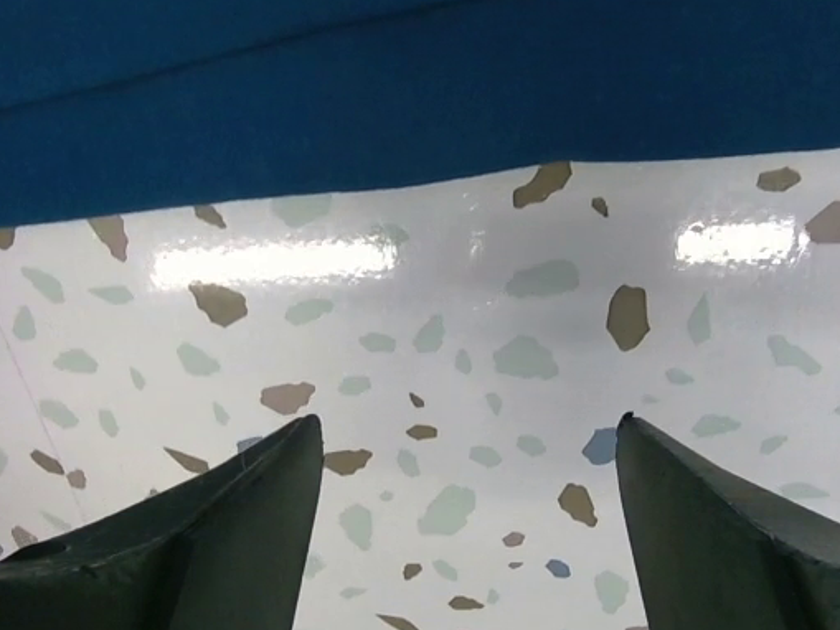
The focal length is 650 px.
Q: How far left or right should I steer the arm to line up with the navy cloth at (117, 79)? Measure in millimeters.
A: 95 mm left, more or less.
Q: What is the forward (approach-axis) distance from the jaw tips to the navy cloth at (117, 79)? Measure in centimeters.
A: Around 8.6 cm to go.
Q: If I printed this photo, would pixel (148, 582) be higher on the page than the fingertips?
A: No.
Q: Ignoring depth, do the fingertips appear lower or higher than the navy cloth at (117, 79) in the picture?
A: The fingertips are lower in the picture.
